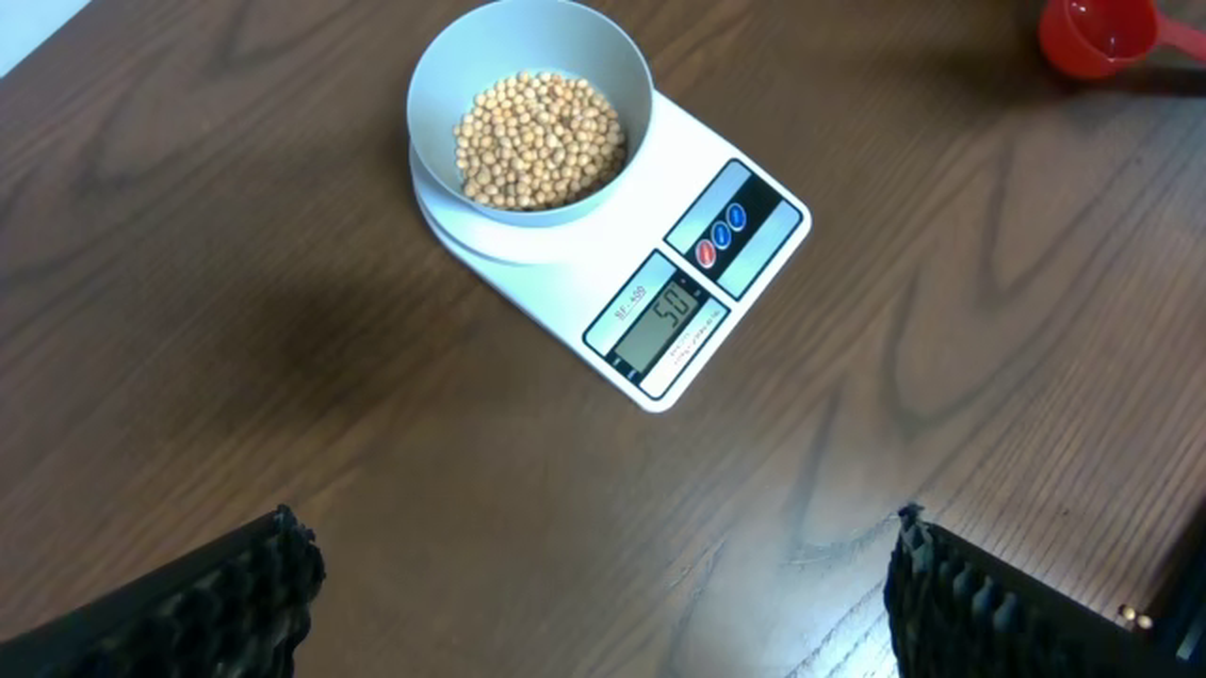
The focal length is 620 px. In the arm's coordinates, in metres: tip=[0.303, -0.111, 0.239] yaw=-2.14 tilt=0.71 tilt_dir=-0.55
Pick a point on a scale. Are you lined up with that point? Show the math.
Scale: at (637, 279)
Spot straight below the gripper: (607, 513)
Gap right in the image ≈ 0.016 m
Gap up in the image ≈ 0.127 m
Image right, in the arm's axes = (cos(yaw), sin(yaw)) = (cos(-2.14), sin(-2.14)) = (-0.539, -0.842)
Image up, in the arm's axes = (-sin(yaw), cos(yaw)) = (0.842, -0.539)
Move = gap right × image right + gap up × image up = 0.016 × (-0.539, -0.842) + 0.127 × (0.842, -0.539) = (0.098, -0.082) m
Goal = tip + move = (0.303, -0.111) + (0.098, -0.082) = (0.401, -0.193) m
Distance to move = √(0.098² + (-0.082)²) = 0.128 m
Lined up (within 0.02 m)? 0.128 ≥ 0.02, so no
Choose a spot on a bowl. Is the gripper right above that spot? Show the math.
Bowl: at (534, 36)
Spot straight below the gripper: (607, 513)
Gap right in the image ≈ -0.041 m
Gap up in the image ≈ 0.246 m
Image right, in the arm's axes = (cos(yaw), sin(yaw)) = (cos(-2.14), sin(-2.14)) = (-0.539, -0.842)
Image up, in the arm's axes = (-sin(yaw), cos(yaw)) = (0.842, -0.539)
Move = gap right × image right + gap up × image up = -0.041 × (-0.539, -0.842) + 0.246 × (0.842, -0.539) = (0.229, -0.098) m
Goal = tip + move = (0.303, -0.111) + (0.229, -0.098) = (0.532, -0.209) m
Distance to move = √(0.229² + (-0.098)²) = 0.249 m
Lined up (within 0.02 m)? 0.249 ≥ 0.02, so no
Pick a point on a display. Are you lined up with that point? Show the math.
Display: at (668, 313)
Spot straight below the gripper: (607, 513)
Gap right in the image ≈ 0.033 m
Gap up in the image ≈ 0.108 m
Image right, in the arm's axes = (cos(yaw), sin(yaw)) = (cos(-2.14), sin(-2.14)) = (-0.539, -0.842)
Image up, in the arm's axes = (-sin(yaw), cos(yaw)) = (0.842, -0.539)
Move = gap right × image right + gap up × image up = 0.033 × (-0.539, -0.842) + 0.108 × (0.842, -0.539) = (0.073, -0.086) m
Goal = tip + move = (0.303, -0.111) + (0.073, -0.086) = (0.376, -0.197) m
Distance to move = √(0.073² + (-0.086)²) = 0.113 m
Lined up (within 0.02 m)? 0.113 ≥ 0.02, so no
